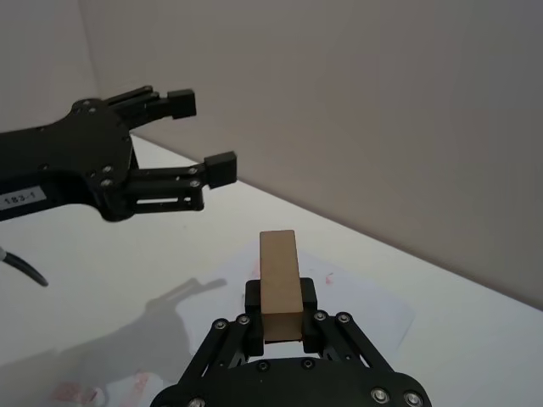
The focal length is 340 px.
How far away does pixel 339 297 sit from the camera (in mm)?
359

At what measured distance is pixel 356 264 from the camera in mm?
403

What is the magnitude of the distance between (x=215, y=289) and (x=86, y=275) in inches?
6.04

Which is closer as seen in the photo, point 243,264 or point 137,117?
point 137,117

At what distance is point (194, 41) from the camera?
19.29 inches

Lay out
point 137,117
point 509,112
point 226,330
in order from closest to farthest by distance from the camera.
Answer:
point 226,330
point 137,117
point 509,112

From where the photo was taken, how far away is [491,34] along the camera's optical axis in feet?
0.92

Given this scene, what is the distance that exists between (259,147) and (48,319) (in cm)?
33.8

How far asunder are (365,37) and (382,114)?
8.2 centimetres

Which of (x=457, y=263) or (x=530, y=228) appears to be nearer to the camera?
(x=530, y=228)

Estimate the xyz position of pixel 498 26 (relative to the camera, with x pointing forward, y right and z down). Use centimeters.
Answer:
(27.7, 19.1, -14.8)

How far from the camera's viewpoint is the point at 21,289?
36.5 centimetres

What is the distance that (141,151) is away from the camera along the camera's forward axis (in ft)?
2.09

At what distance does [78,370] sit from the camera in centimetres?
29.2

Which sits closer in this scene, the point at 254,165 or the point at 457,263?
the point at 457,263

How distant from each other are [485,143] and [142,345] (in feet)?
1.24

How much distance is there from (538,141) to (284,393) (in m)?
0.33

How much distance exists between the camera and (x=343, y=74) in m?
0.38

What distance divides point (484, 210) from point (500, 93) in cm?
12.1

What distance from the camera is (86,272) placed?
0.38 m

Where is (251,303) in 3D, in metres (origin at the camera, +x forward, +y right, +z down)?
(0.157, -0.009, 0.047)

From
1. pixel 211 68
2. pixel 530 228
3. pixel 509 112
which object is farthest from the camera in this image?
pixel 211 68

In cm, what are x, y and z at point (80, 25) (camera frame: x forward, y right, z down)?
(61.4, -35.2, -33.2)
